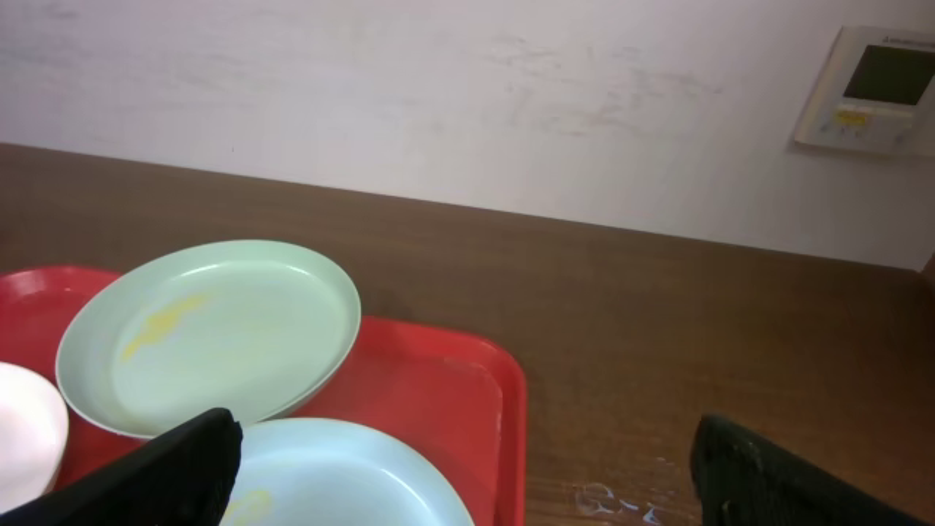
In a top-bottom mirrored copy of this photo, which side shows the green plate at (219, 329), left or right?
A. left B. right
A

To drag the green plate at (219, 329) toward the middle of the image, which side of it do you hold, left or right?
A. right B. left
A

